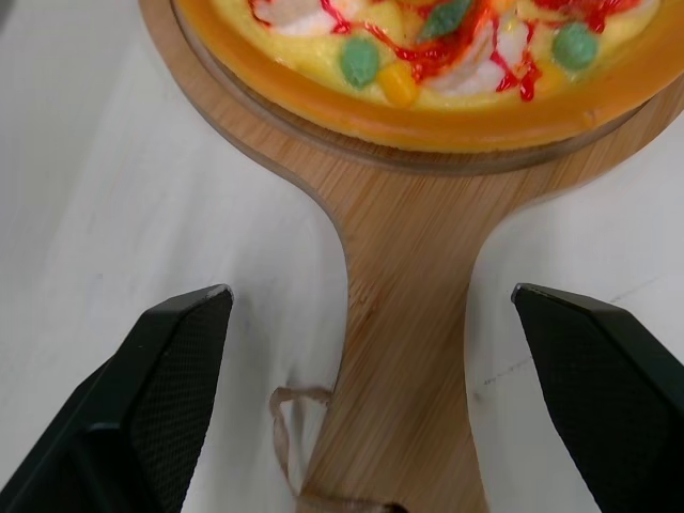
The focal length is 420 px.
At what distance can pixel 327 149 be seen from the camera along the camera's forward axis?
11.7 cm

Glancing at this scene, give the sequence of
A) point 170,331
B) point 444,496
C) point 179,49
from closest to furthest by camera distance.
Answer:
1. point 170,331
2. point 444,496
3. point 179,49

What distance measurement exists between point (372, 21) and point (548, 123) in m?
0.05

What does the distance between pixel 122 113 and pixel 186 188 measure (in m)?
0.03

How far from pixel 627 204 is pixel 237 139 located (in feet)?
0.38

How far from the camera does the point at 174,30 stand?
0.415 ft

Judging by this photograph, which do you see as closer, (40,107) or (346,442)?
(346,442)

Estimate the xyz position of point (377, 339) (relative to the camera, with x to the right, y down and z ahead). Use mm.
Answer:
(9, 20, 105)

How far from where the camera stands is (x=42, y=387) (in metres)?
0.11

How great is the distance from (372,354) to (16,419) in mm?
94

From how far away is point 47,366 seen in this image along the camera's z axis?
0.11 meters

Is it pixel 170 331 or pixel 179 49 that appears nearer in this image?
pixel 170 331

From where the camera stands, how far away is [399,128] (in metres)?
0.10

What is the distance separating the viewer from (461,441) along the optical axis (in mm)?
102

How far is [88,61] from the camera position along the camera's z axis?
134mm

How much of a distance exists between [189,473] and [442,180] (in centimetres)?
9.1

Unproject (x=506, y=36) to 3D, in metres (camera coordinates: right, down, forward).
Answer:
(0.040, -0.054, 0.101)

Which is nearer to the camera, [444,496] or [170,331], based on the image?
[170,331]

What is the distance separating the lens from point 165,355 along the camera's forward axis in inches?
2.57

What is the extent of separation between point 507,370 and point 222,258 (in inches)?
3.31

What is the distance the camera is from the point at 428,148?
0.336ft

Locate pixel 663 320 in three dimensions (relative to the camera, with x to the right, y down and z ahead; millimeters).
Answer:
(89, 18, 115)

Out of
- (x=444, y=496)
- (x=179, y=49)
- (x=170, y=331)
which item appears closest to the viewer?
(x=170, y=331)
